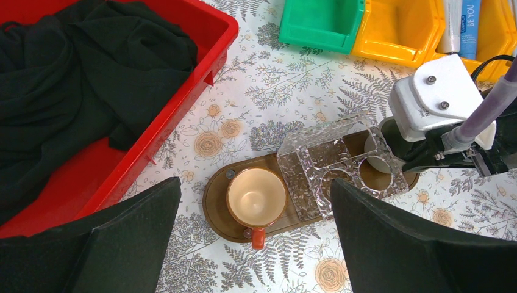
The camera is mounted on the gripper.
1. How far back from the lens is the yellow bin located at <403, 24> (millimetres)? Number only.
480
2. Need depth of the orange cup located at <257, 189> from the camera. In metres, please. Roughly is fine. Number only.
0.28
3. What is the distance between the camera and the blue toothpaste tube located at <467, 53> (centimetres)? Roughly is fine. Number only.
45
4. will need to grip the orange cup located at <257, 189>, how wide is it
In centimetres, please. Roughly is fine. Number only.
6
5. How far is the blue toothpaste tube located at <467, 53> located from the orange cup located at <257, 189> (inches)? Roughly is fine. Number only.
18
